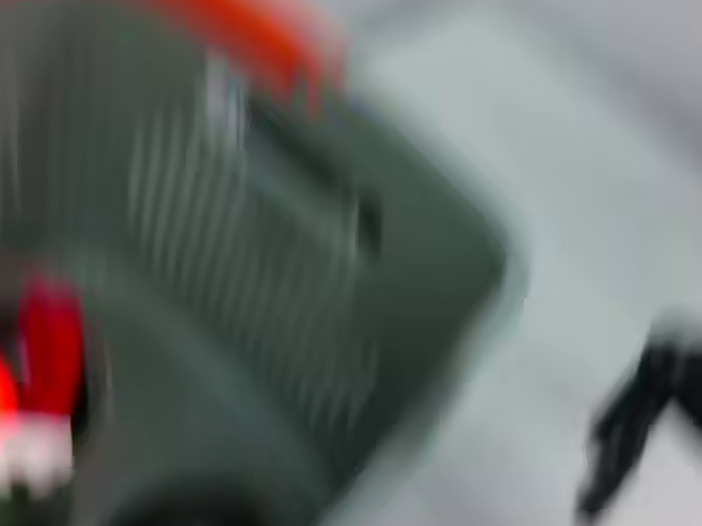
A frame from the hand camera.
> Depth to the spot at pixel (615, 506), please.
Maybe 46.0 cm.
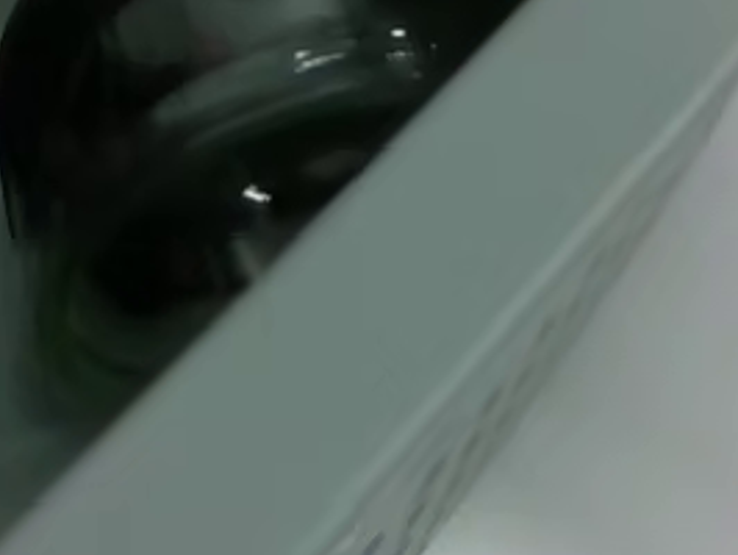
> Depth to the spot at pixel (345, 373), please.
Maybe 7.7 cm.
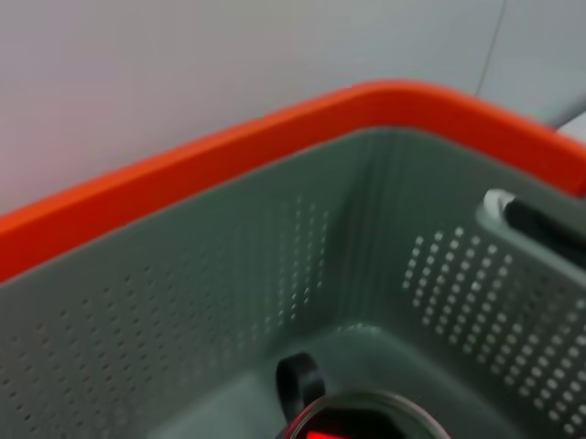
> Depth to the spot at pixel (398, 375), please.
Maybe 37.7 cm.
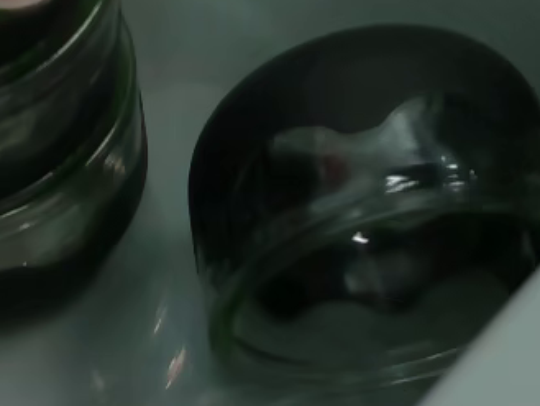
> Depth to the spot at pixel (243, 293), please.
Maybe 18.0 cm.
